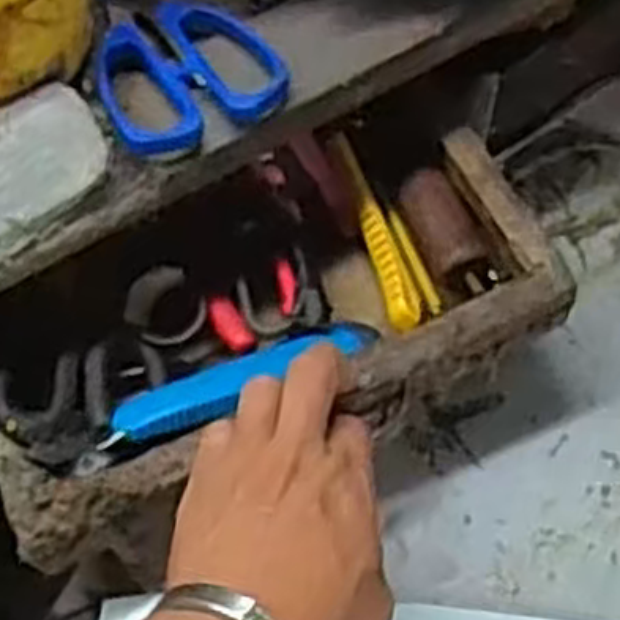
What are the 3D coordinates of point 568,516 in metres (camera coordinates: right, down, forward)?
(0.136, 0.109, 0.633)

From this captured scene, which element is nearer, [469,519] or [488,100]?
[469,519]

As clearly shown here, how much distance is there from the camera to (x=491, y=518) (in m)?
0.631

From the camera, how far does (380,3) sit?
1.925 ft

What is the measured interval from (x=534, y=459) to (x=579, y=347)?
7.6cm

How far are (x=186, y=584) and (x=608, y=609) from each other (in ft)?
0.837

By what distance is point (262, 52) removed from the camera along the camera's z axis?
1.828 feet

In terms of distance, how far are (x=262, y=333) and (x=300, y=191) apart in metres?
0.096

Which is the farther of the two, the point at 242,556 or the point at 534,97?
the point at 534,97

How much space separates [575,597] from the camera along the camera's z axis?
61.6 cm

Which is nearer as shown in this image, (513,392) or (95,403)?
(95,403)

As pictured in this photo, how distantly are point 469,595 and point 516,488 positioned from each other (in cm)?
6.4

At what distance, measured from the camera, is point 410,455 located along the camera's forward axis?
0.643 meters

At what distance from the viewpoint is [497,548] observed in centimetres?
62.4

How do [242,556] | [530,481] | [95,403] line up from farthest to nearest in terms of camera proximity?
[530,481] > [95,403] > [242,556]

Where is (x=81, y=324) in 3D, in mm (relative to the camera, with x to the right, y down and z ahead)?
(-115, 7, 601)

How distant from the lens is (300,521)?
0.477m

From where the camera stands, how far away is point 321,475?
49.4 cm

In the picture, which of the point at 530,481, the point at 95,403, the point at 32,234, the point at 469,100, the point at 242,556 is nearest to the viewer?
the point at 242,556

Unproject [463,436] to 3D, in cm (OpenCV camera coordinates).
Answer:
(8.3, 6.8, 65.2)

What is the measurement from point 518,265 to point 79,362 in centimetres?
22.5

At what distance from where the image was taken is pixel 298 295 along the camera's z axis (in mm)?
612

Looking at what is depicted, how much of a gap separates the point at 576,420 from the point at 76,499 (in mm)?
282
